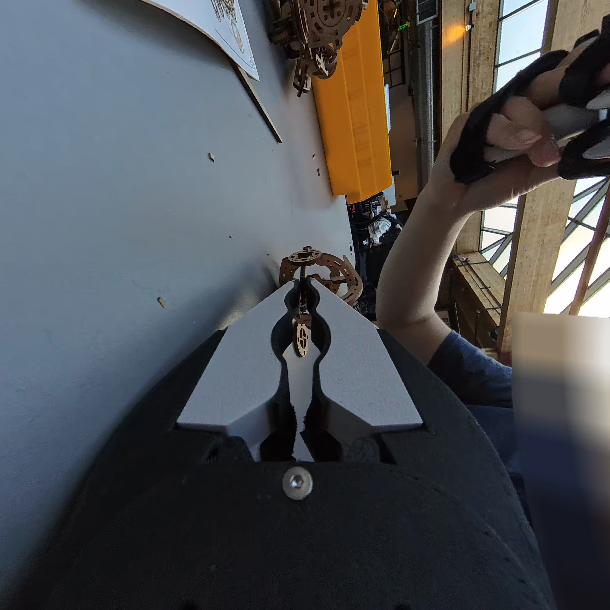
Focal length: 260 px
point (247, 119) distance to camera: 0.164 metres.
point (367, 284) depth from viewpoint: 3.078 metres.
point (262, 401) to point (155, 493) depth separation: 0.021 metres.
depth reading for point (299, 225): 0.246 metres.
closest to lens, point (430, 529) or point (105, 411): Point (430, 529).
distance between point (367, 284) and point (262, 401): 3.116 metres.
